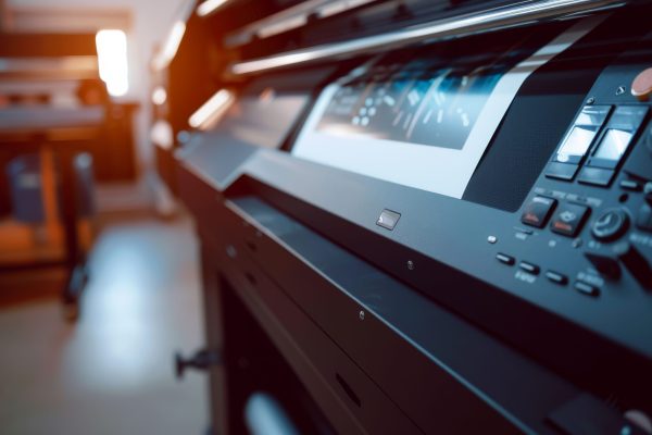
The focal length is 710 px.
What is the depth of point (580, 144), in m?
0.801
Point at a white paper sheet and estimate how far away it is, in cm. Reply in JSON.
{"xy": [421, 156], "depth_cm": 92.1}
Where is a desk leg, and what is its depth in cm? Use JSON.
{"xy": [72, 236], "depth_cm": 273.6}
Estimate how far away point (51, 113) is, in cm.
252.3
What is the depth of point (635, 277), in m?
0.744
